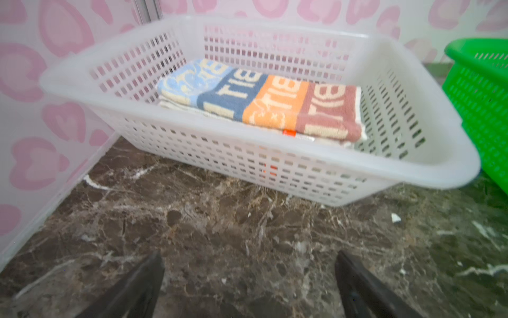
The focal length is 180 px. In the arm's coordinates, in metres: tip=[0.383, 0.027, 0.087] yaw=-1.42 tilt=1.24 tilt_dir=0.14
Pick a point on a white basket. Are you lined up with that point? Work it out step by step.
White basket: at (418, 149)
Going straight down, the gripper lands at: (244, 292)
Gap right in the picture ≈ 0.129 m
Gap up in the picture ≈ 0.066 m
Picture right, in the arm's axes = (cos(yaw), sin(yaw)) = (cos(-1.42), sin(-1.42)) = (0.150, -0.989)
Picture up, in the arm's axes = (-sin(yaw), cos(yaw)) = (0.989, 0.150)
Move = gap right · picture right + gap up · picture up = 0.129 · (0.150, -0.989) + 0.066 · (0.989, 0.150) = (0.085, -0.118) m
New position = tip + move = (0.383, 0.027) + (0.085, -0.118) = (0.468, -0.091) m
Distance to move = √(0.085² + (-0.118)²) = 0.145 m
Lined up (within 0.02 m)? 0.145 ≥ 0.02, so no
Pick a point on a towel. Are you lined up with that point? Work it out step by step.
Towel: at (256, 98)
Going straight down, the gripper lands at: (244, 292)
Gap right in the picture ≈ 0.016 m
Gap up in the picture ≈ 0.191 m
Picture right, in the arm's axes = (cos(yaw), sin(yaw)) = (cos(-1.42), sin(-1.42)) = (0.150, -0.989)
Picture up, in the arm's axes = (-sin(yaw), cos(yaw)) = (0.989, 0.150)
Move = gap right · picture right + gap up · picture up = 0.016 · (0.150, -0.989) + 0.191 · (0.989, 0.150) = (0.191, 0.013) m
New position = tip + move = (0.383, 0.027) + (0.191, 0.013) = (0.574, 0.040) m
Distance to move = √(0.191² + 0.013²) = 0.191 m
Lined up (within 0.02 m)? 0.191 ≥ 0.02, so no
